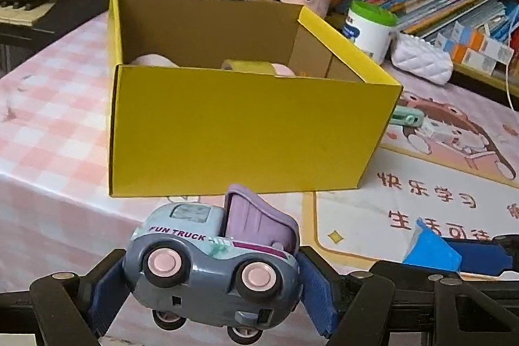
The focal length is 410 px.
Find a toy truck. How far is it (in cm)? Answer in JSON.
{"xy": [214, 273], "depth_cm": 12.2}
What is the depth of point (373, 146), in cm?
36.3
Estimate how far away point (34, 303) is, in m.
0.084
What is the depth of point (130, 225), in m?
0.317
